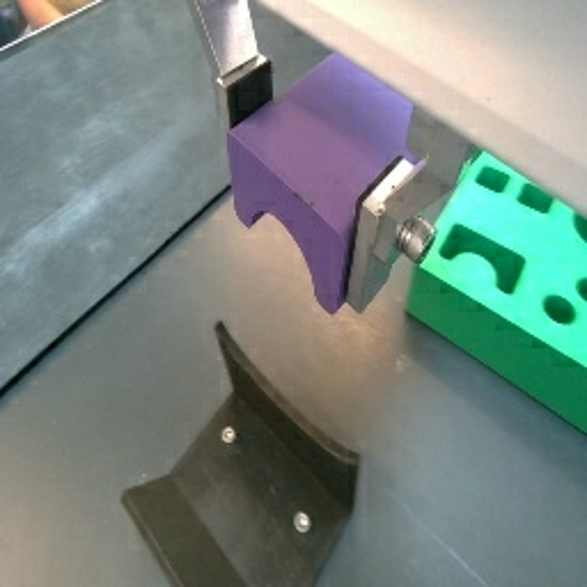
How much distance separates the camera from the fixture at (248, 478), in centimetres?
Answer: 27 centimeters
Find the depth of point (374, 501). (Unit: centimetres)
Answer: 26 centimeters
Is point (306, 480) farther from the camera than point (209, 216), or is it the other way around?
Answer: point (209, 216)
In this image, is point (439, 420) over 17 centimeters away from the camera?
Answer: yes
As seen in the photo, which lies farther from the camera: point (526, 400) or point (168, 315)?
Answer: point (168, 315)
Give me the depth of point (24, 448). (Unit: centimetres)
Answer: 30 centimeters
